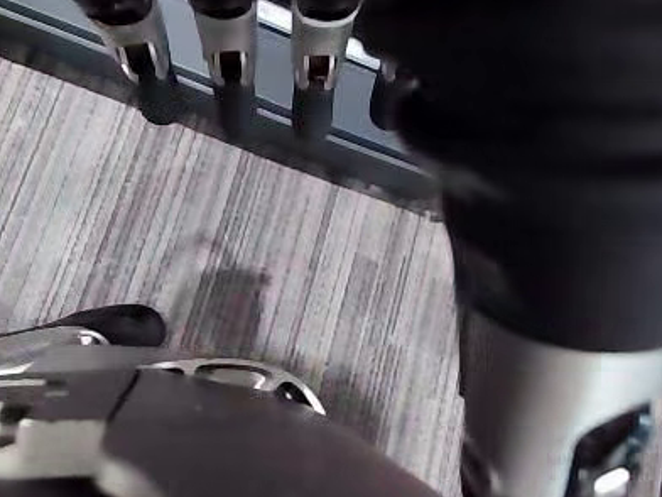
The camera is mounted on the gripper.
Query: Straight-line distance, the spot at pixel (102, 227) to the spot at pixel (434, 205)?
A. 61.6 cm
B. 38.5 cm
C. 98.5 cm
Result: B
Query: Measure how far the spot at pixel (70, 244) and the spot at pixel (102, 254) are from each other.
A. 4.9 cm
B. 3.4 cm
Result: B
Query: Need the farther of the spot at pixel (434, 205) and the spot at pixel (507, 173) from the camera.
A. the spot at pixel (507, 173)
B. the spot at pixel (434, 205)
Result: B
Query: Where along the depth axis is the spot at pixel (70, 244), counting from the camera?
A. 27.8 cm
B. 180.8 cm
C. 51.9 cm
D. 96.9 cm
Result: C
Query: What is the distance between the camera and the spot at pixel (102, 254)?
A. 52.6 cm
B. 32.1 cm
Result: A
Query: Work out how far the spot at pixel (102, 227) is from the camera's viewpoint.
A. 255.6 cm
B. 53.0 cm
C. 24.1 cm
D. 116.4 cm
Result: B
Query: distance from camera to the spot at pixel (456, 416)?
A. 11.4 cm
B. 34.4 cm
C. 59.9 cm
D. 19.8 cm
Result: C
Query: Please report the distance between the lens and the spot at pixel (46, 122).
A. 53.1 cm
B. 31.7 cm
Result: A
